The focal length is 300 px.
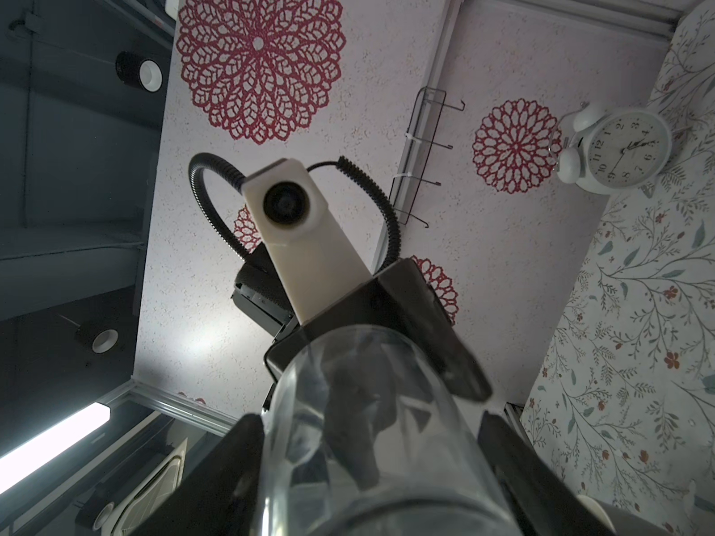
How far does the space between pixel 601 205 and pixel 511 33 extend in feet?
1.157

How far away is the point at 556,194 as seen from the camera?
22.64 inches

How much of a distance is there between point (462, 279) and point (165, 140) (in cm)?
74.4

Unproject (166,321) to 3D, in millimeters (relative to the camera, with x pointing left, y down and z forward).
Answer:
(491, 130, 805)

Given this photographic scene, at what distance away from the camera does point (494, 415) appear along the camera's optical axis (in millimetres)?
89

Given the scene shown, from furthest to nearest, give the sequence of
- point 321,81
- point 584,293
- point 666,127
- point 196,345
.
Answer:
point 196,345 → point 321,81 → point 584,293 → point 666,127

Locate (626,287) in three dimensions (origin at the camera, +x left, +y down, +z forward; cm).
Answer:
(-38.9, 2.7, 41.3)

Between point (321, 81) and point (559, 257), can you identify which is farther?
point (321, 81)

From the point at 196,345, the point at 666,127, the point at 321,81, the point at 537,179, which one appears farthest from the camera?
the point at 196,345

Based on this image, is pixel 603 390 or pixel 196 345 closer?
pixel 603 390

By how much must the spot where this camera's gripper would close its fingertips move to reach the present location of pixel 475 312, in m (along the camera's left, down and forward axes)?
(-0.257, 0.042, 0.555)

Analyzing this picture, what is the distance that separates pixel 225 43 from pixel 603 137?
2.422 feet

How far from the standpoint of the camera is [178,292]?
782 millimetres

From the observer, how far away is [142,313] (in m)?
0.815

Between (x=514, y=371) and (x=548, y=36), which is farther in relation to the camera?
(x=514, y=371)

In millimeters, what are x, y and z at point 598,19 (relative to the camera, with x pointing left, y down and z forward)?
(-432, -414, 507)

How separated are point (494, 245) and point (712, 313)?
0.348 m

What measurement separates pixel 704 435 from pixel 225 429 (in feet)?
2.916

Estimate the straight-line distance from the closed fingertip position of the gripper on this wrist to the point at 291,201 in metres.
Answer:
0.098

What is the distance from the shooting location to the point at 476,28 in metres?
0.557

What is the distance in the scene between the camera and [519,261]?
61.4cm

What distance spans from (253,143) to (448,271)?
1.673ft

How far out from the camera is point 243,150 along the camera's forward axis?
0.689 meters

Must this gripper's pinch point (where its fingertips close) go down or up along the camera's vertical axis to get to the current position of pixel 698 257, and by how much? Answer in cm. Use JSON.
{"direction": "up", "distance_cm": 5.9}

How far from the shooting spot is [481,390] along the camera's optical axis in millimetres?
138

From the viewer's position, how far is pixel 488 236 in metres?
0.617

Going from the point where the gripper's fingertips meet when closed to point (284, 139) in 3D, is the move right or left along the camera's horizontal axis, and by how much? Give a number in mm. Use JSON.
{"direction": "left", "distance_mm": 164}
